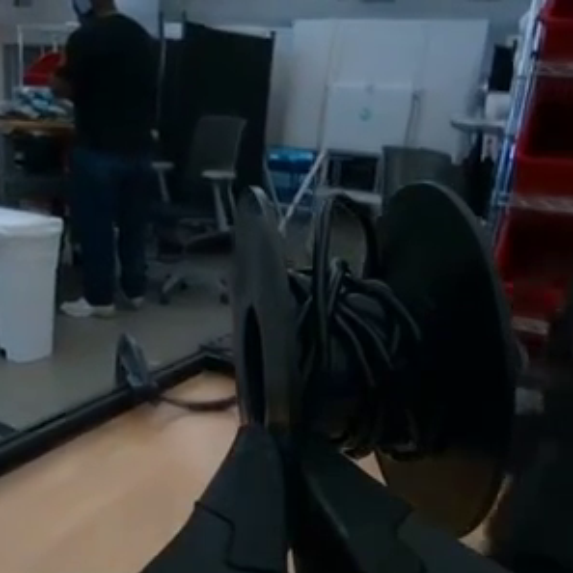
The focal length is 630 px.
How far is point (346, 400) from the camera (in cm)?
12.3
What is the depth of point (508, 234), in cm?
175.3
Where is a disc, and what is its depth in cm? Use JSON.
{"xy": [263, 305], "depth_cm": 12.3}
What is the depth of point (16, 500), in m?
0.430
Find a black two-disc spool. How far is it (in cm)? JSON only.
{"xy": [375, 354], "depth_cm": 12.3}
